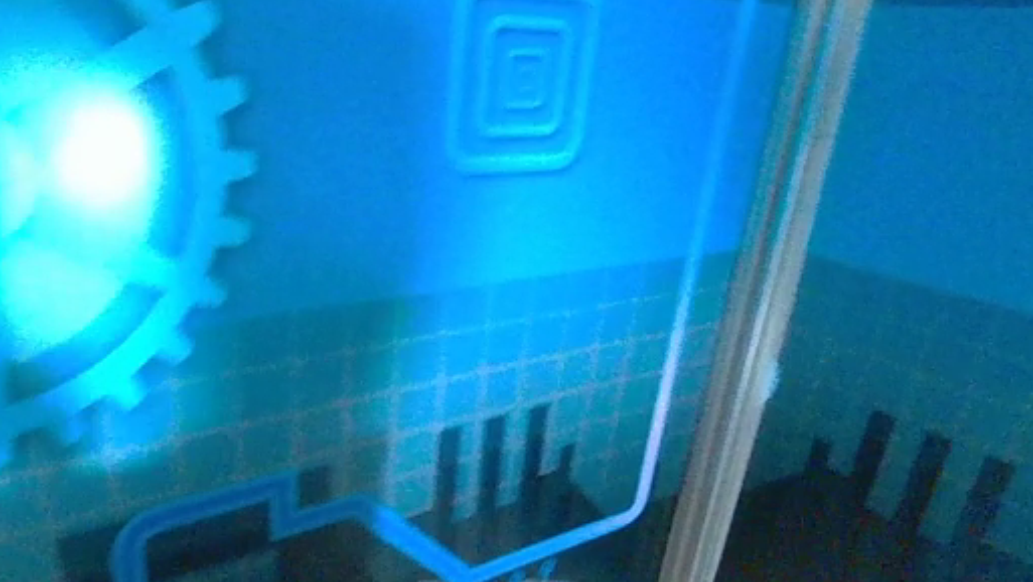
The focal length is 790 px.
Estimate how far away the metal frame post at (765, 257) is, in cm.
63.7
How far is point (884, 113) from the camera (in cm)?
58.4
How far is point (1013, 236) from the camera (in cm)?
53.2
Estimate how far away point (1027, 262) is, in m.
0.528
